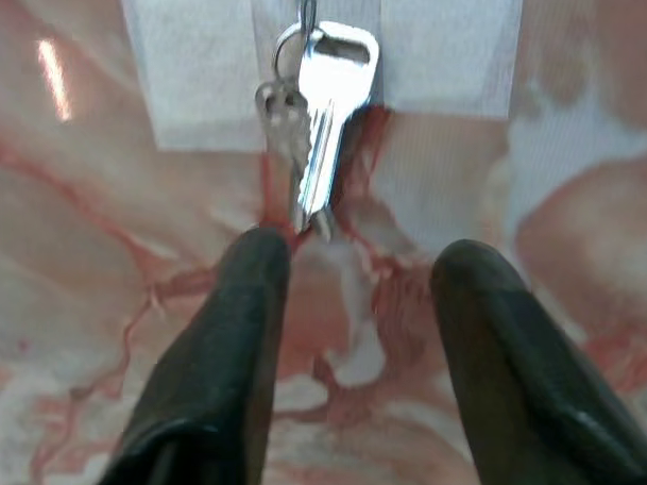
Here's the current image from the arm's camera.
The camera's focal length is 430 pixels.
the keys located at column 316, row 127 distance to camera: 109 millimeters
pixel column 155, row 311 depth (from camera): 161 millimeters
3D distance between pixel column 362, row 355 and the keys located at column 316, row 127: 94 millimeters
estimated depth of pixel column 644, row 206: 123 millimeters
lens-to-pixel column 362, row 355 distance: 166 millimeters
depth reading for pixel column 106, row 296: 158 millimeters
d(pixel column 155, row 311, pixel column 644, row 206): 164 millimeters
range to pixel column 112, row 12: 106 millimeters
